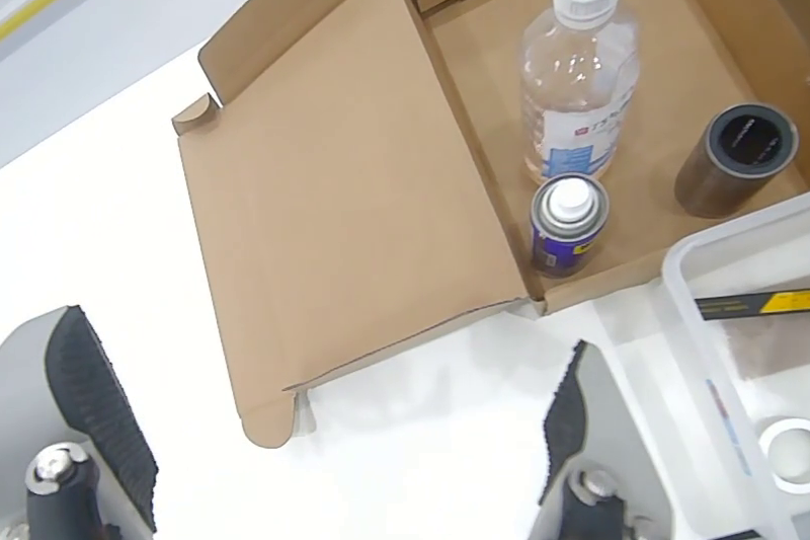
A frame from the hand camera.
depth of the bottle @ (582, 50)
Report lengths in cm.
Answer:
24.4 cm
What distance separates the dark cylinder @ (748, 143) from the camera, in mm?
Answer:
297 mm
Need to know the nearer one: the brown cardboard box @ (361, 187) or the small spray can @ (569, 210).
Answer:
the small spray can
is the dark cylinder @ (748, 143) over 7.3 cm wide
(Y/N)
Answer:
N
